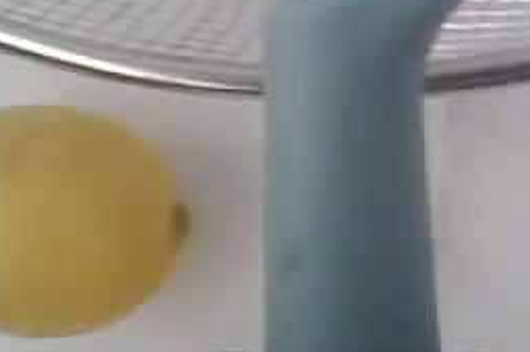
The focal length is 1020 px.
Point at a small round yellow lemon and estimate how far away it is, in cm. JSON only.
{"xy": [48, 218], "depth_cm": 23.0}
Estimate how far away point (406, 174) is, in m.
0.113
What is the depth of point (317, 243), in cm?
10.9
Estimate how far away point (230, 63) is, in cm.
21.2
